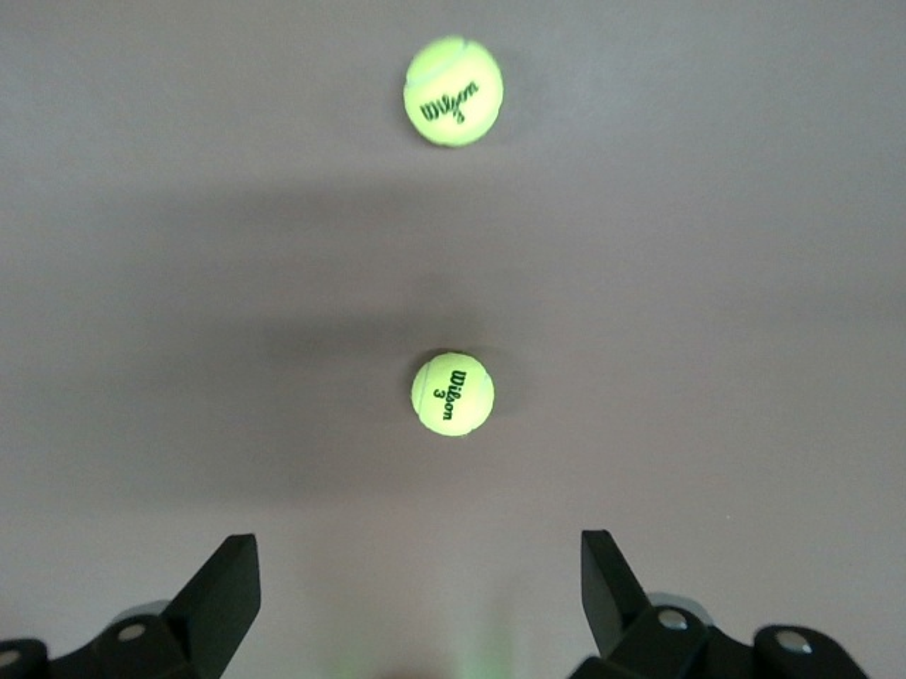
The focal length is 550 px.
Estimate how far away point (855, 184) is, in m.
0.427
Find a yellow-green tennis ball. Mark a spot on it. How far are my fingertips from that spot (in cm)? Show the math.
Where the fingertips would meet: at (420, 541), depth ≈ 16.4 cm
Yellow-green tennis ball: at (455, 81), depth ≈ 34.8 cm
Ahead = object depth − fingertip depth = 34.8 − 16.4 = 18.4 cm
Right of the fingertips ≈ 1.0 cm
Down from the fingertips ≈ -22.6 cm
Distance = √(ahead² + right² + down²) = √(18.4² + 1.0² + (-22.6)²) = 29.2 cm
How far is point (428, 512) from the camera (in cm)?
54.1
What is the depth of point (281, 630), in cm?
59.8
